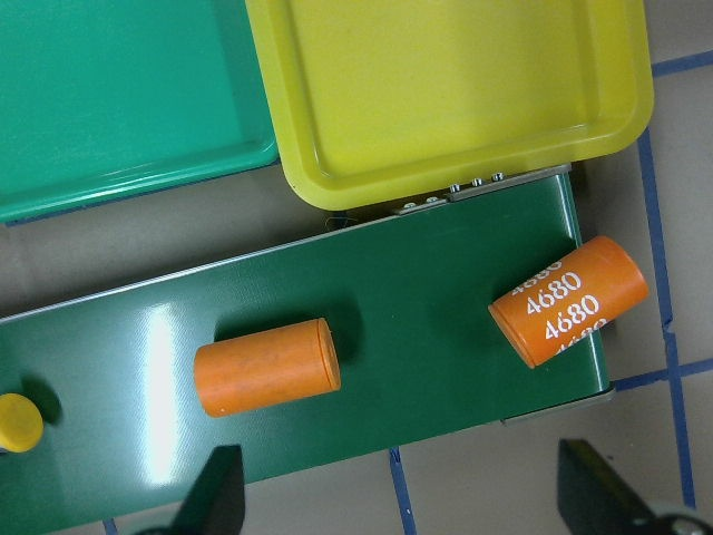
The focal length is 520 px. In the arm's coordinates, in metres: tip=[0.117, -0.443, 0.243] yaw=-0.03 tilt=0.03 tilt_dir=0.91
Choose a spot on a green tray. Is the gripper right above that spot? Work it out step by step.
Green tray: pixel (402, 287)
Where the gripper would land: (372, 330)
Error right in the image ≈ 0.020 m
Error up in the image ≈ 0.029 m
Image right, in the arm's axes = (cos(yaw), sin(yaw)) = (cos(-0.03), sin(-0.03)) = (1.000, -0.030)
Image up, in the arm's axes = (-sin(yaw), cos(yaw)) = (0.030, 1.000)
Move = error right · image right + error up · image up = 0.020 · (1.000, -0.030) + 0.029 · (0.030, 1.000) = (0.021, 0.028) m
New position = tip + move = (0.117, -0.443) + (0.021, 0.028) = (0.138, -0.415) m
Distance to move = √(0.021² + 0.028²) = 0.035 m
Lined up (within 0.02 m)? 0.035 ≥ 0.02, so no
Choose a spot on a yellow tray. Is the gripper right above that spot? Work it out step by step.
Yellow tray: pixel (399, 97)
Where the gripper would land: (372, 330)
Error right in the image ≈ 0.025 m
Error up in the image ≈ 0.164 m
Image right, in the arm's axes = (cos(yaw), sin(yaw)) = (cos(-0.03), sin(-0.03)) = (1.000, -0.030)
Image up, in the arm's axes = (-sin(yaw), cos(yaw)) = (0.030, 1.000)
Move = error right · image right + error up · image up = 0.025 · (1.000, -0.030) + 0.164 · (0.030, 1.000) = (0.030, 0.163) m
New position = tip + move = (0.117, -0.443) + (0.030, 0.163) = (0.147, -0.280) m
Distance to move = √(0.030² + 0.163²) = 0.166 m
Lined up (within 0.02 m)? 0.166 ≥ 0.02, so no
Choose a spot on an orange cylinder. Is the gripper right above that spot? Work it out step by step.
Orange cylinder: pixel (591, 287)
Where the gripper would land: (372, 330)
Error right in the image ≈ 0.134 m
Error up in the image ≈ 0.029 m
Image right, in the arm's axes = (cos(yaw), sin(yaw)) = (cos(-0.03), sin(-0.03)) = (1.000, -0.030)
Image up, in the arm's axes = (-sin(yaw), cos(yaw)) = (0.030, 1.000)
Move = error right · image right + error up · image up = 0.134 · (1.000, -0.030) + 0.029 · (0.030, 1.000) = (0.135, 0.025) m
New position = tip + move = (0.117, -0.443) + (0.135, 0.025) = (0.252, -0.418) m
Distance to move = √(0.135² + 0.025²) = 0.137 m
Lined up (within 0.02 m)? 0.137 ≥ 0.02, so no
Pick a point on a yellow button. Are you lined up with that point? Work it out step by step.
Yellow button: pixel (20, 418)
Where the gripper would land: (372, 330)
Error right in the image ≈ -0.230 m
Error up in the image ≈ -0.050 m
Image right, in the arm's axes = (cos(yaw), sin(yaw)) = (cos(-0.03), sin(-0.03)) = (1.000, -0.030)
Image up, in the arm's axes = (-sin(yaw), cos(yaw)) = (0.030, 1.000)
Move = error right · image right + error up · image up = -0.230 · (1.000, -0.030) + (-0.050) · (0.030, 1.000) = (-0.232, -0.043) m
New position = tip + move = (0.117, -0.443) + (-0.232, -0.043) = (-0.115, -0.486) m
Distance to move = √((-0.232)² + (-0.043)²) = 0.236 m
Lined up (within 0.02 m)? 0.236 ≥ 0.02, so no
